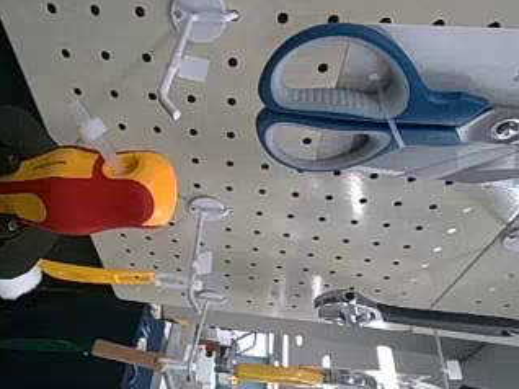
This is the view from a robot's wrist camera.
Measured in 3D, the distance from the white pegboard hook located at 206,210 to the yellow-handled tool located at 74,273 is 126mm.
